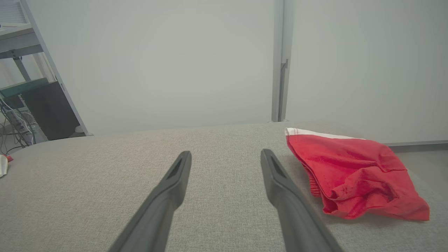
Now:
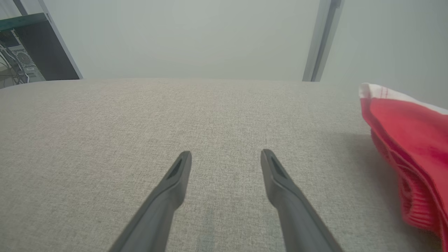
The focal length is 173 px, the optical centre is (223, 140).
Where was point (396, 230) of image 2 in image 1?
[311, 202]
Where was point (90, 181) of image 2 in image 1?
[137, 200]
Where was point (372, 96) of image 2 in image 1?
[289, 134]
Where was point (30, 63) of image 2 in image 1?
[33, 121]
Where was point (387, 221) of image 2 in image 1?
[307, 198]
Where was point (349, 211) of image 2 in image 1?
hidden
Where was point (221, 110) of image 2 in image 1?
[211, 149]
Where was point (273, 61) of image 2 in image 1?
[247, 107]
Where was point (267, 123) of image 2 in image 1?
[241, 154]
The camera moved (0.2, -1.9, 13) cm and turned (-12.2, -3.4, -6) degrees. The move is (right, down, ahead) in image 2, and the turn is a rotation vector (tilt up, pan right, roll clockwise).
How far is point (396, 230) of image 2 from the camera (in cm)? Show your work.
Match in image 1: (311, 202)
Lens distortion: too large to triangulate
Depth ≈ 12.5 cm
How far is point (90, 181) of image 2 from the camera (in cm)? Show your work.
Match in image 1: (137, 200)
Lens distortion: small
Corrected for the turn = (137, 200) rotated by (12.2, 3.4, 6) degrees = (149, 152)
Disparity in x = 149 − 90 = 59 px
Pixels from centre = 149 − 223 = -74 px
Depth = (focal length × move right − pixels from centre × move ahead) ÷ disparity = (173 × 0.2 − (-74) × 13) ÷ 59 = (34.6 − (-962)) ÷ 59 = 996.6 ÷ 59 = 16.9 cm
